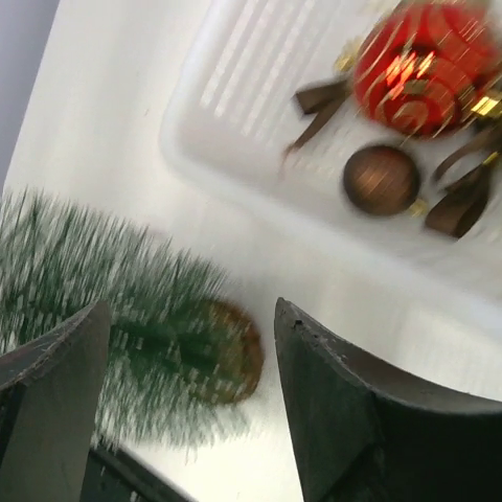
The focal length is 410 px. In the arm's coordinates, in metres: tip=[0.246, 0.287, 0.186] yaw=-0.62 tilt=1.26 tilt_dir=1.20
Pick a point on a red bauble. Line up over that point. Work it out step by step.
Red bauble: at (429, 60)
Going straight down, the gripper lands at: (345, 344)
Error right in the image ≈ 0.084 m
Error up in the image ≈ 0.134 m
Image right, in the arm's axes = (cos(yaw), sin(yaw)) = (cos(-0.62), sin(-0.62)) = (0.814, -0.581)
Image up, in the arm's axes = (-sin(yaw), cos(yaw)) = (0.581, 0.814)
Move = error right * image right + error up * image up = 0.084 * (0.814, -0.581) + 0.134 * (0.581, 0.814) = (0.146, 0.060) m
Goal = tip + move = (0.246, 0.287) + (0.146, 0.060) = (0.392, 0.347) m
Length of the move = sqrt(0.146^2 + 0.060^2) = 0.158 m
Lined up to begin with (within 0.02 m)? 0.158 >= 0.02, so no
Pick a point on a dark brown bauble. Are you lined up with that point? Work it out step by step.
Dark brown bauble: at (381, 177)
Going straight down, the gripper lands at: (345, 344)
Error right in the image ≈ 0.047 m
Error up in the image ≈ 0.090 m
Image right, in the arm's axes = (cos(yaw), sin(yaw)) = (cos(-0.62), sin(-0.62)) = (0.814, -0.581)
Image up, in the arm's axes = (-sin(yaw), cos(yaw)) = (0.581, 0.814)
Move = error right * image right + error up * image up = 0.047 * (0.814, -0.581) + 0.090 * (0.581, 0.814) = (0.091, 0.046) m
Goal = tip + move = (0.246, 0.287) + (0.091, 0.046) = (0.337, 0.333) m
Length of the move = sqrt(0.091^2 + 0.046^2) = 0.102 m
Lined up (within 0.02 m)? 0.102 >= 0.02, so no
